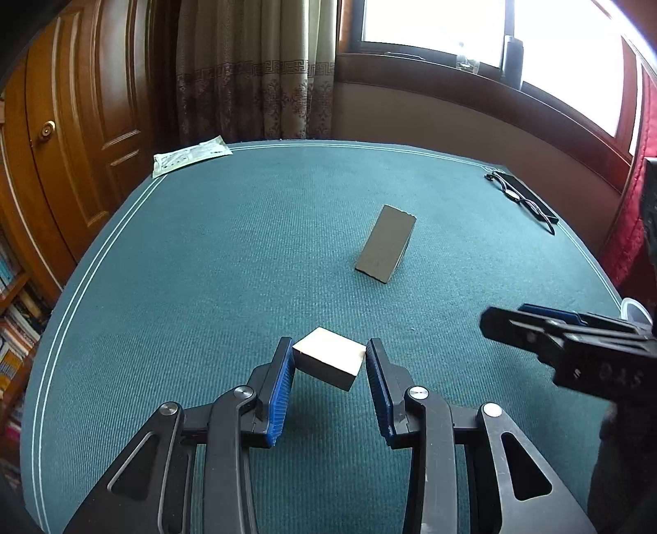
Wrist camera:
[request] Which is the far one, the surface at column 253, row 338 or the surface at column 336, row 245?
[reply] The surface at column 336, row 245, it's more distant.
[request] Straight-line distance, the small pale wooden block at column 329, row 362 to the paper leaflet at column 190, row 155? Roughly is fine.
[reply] roughly 17 in
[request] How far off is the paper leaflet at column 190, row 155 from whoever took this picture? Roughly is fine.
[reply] The paper leaflet at column 190, row 155 sits about 14 in away.
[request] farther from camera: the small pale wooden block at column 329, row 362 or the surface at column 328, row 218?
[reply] It's the surface at column 328, row 218.
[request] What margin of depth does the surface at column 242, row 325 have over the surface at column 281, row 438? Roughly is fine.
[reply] Just about 2 in.
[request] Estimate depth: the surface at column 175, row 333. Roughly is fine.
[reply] Its depth is about 6 in.
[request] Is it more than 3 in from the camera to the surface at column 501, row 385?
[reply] Yep
